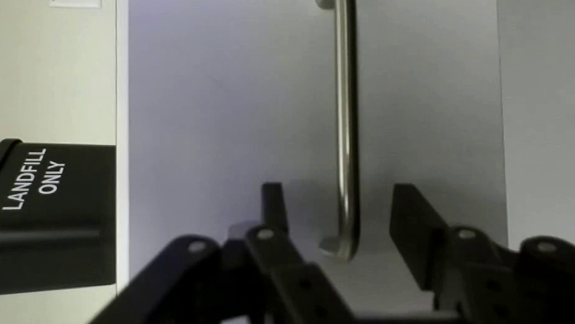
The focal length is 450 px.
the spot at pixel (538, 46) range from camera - 576 mm
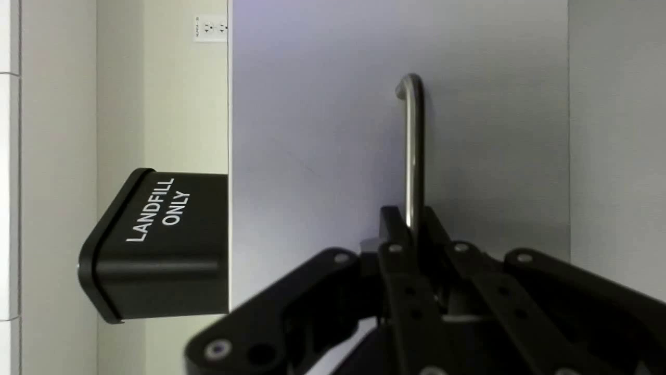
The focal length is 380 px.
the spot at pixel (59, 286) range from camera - 827 mm
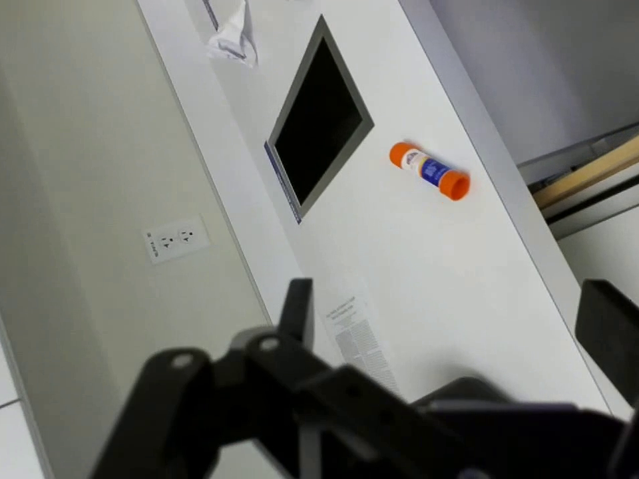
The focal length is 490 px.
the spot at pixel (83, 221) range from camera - 961 mm
